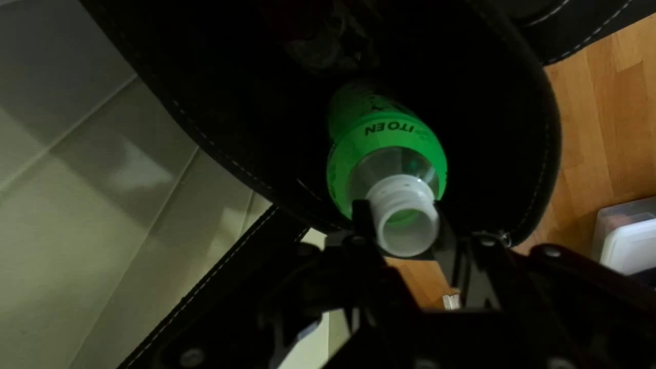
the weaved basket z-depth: Weaved basket not found.
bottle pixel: (384, 135)
